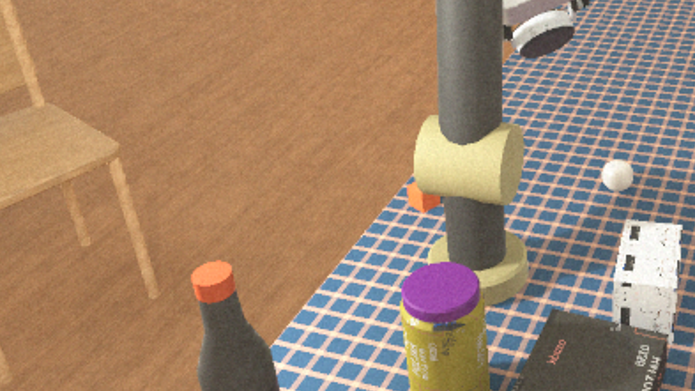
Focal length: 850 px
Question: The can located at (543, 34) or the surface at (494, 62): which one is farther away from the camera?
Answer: The can located at (543, 34)

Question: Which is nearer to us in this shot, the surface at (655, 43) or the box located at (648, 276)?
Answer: The box located at (648, 276)

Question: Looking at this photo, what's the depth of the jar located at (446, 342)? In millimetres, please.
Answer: 774 millimetres

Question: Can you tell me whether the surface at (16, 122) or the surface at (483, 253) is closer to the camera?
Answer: The surface at (483, 253)

